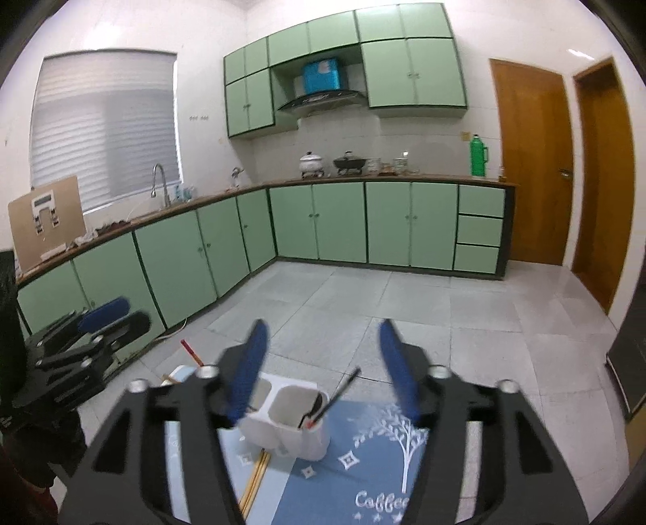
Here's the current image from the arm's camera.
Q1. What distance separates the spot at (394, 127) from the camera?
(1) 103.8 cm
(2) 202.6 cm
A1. 2

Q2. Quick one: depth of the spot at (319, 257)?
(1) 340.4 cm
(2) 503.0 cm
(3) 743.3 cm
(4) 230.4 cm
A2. 4

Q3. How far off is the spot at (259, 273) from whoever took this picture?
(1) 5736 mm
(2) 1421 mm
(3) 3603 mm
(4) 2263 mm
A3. 4

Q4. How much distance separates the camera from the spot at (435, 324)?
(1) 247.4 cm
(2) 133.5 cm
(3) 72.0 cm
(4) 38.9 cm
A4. 2

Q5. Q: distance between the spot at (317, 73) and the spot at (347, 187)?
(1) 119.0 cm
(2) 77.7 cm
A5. 1

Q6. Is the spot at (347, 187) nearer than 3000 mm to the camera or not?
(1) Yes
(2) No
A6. 1

